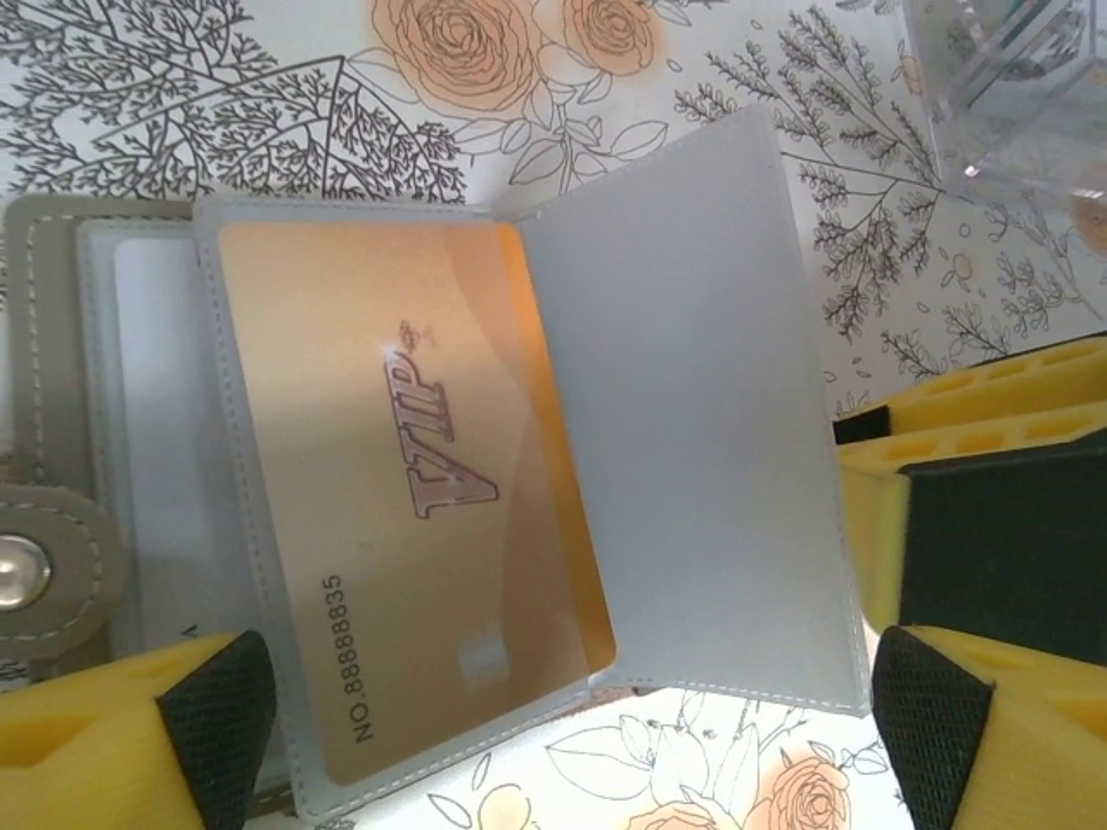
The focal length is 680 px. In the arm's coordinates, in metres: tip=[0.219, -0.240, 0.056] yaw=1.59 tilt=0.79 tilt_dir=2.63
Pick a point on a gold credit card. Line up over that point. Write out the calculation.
Gold credit card: at (415, 502)
Going straight down, the gripper lands at: (503, 643)
Error right in the image ~ -0.017 m
Error up in the image ~ 0.023 m
Image right, in the arm's axes = (cos(yaw), sin(yaw)) = (cos(1.59), sin(1.59)) = (-0.019, 1.000)
Image up, in the arm's axes = (-sin(yaw), cos(yaw)) = (-1.000, -0.019)
Move = error right * image right + error up * image up = -0.017 * (-0.019, 1.000) + 0.023 * (-1.000, -0.019) = (-0.023, -0.017) m
Goal = tip + move = (0.219, -0.240) + (-0.023, -0.017) = (0.196, -0.257) m
Length of the move = sqrt((-0.023)**2 + (-0.017)**2) = 0.029 m
Lined up before the move (within 0.02 m)? 0.029 >= 0.02, so no
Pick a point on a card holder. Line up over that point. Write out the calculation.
Card holder: at (692, 400)
Going straight down, the gripper lands at: (503, 643)
Error right in the image ~ 0.025 m
Error up in the image ~ 0.041 m
Image right, in the arm's axes = (cos(yaw), sin(yaw)) = (cos(1.59), sin(1.59)) = (-0.019, 1.000)
Image up, in the arm's axes = (-sin(yaw), cos(yaw)) = (-1.000, -0.019)
Move = error right * image right + error up * image up = 0.025 * (-0.019, 1.000) + 0.041 * (-1.000, -0.019) = (-0.041, 0.024) m
Goal = tip + move = (0.219, -0.240) + (-0.041, 0.024) = (0.178, -0.216) m
Length of the move = sqrt((-0.041)**2 + 0.024**2) = 0.048 m
Lined up before the move (within 0.02 m)? 0.048 >= 0.02, so no
